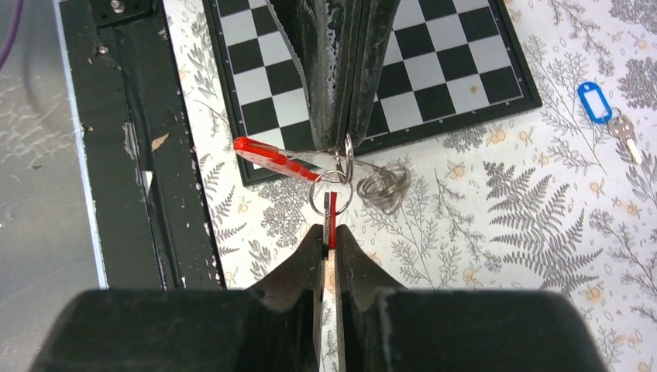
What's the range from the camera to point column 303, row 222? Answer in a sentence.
Seen from the camera, point column 303, row 222 lies at a depth of 356 millimetres.
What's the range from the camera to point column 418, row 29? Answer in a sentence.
Seen from the camera, point column 418, row 29 lies at a depth of 356 millimetres.
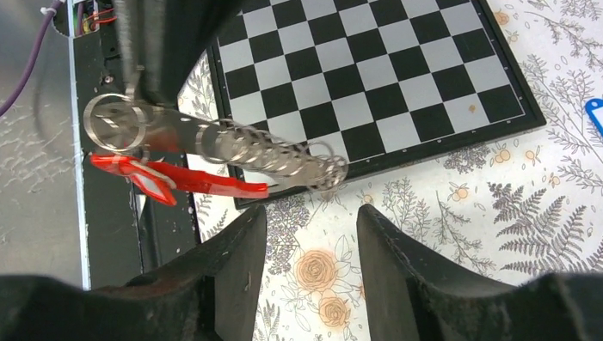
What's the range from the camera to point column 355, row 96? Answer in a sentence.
Seen from the camera, point column 355, row 96 lies at a depth of 389 millimetres.
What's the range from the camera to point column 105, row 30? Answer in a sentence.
Seen from the camera, point column 105, row 30 lies at a depth of 485 millimetres.
